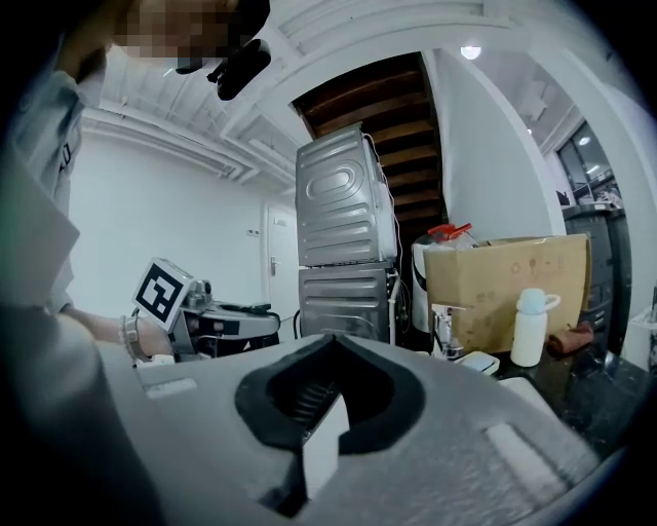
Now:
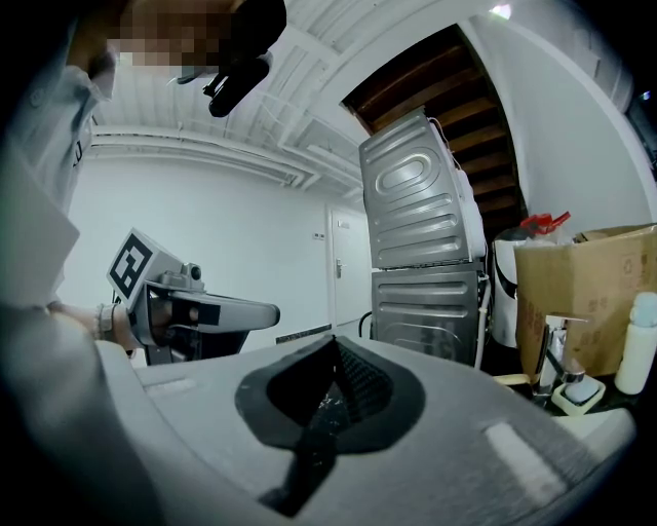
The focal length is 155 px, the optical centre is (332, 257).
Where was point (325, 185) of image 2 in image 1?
[264, 180]
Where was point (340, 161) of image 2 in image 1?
[281, 159]
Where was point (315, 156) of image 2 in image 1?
[256, 151]
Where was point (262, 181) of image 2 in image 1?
[198, 170]
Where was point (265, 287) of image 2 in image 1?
hidden
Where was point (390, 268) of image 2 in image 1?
[315, 266]
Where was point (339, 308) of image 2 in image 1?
[273, 305]
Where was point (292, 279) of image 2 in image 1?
[224, 278]
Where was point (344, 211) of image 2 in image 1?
[281, 208]
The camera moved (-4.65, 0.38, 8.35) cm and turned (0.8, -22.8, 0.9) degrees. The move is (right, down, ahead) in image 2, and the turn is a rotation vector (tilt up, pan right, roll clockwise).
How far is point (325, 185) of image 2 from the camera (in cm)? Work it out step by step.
Same point in image 1: (264, 180)
Lens distortion: too large to triangulate
Depth ≈ 253.3 cm
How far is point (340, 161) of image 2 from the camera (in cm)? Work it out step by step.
Same point in image 1: (281, 159)
Lens distortion: too large to triangulate
Depth ≈ 183.0 cm
